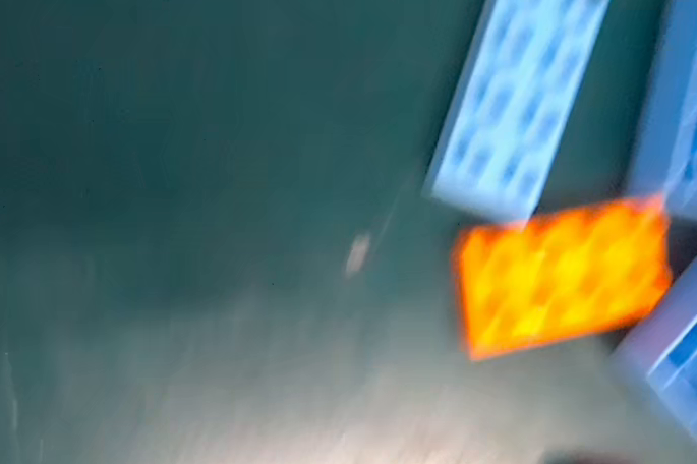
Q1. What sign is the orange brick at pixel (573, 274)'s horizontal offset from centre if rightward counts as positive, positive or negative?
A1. Positive.

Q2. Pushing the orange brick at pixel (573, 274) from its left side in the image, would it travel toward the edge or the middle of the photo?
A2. The edge.

